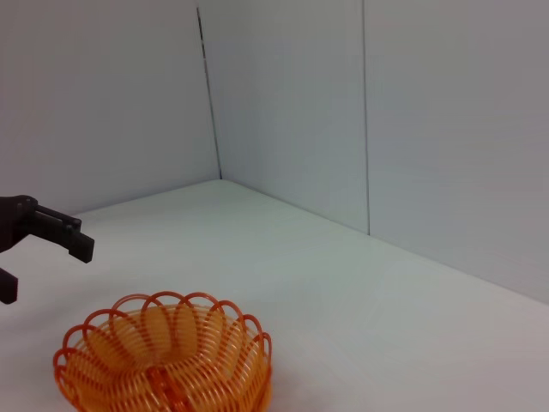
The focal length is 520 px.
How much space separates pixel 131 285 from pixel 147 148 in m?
0.331

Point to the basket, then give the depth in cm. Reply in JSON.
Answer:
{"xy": [111, 360], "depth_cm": 37.5}

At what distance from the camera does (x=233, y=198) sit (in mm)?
791

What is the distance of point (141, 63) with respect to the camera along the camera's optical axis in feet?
2.569

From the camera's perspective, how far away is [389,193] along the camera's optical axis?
55.5 cm

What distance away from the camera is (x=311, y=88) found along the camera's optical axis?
61.9 cm

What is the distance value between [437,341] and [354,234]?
0.733 feet

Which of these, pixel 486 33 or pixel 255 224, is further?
pixel 255 224

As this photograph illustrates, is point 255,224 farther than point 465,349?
Yes

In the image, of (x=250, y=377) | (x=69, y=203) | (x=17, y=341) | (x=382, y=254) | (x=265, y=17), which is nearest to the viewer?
(x=250, y=377)

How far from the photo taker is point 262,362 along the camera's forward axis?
1.071ft

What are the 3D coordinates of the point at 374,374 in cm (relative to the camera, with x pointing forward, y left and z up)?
(37.1, -6.7, -11.9)

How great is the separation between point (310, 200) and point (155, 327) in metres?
0.331

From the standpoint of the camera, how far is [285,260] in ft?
1.849

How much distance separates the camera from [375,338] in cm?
41.2

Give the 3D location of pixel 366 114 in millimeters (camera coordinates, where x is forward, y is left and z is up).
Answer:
(550, -91, 98)

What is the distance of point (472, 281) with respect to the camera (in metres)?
0.482

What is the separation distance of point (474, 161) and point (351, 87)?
167 millimetres
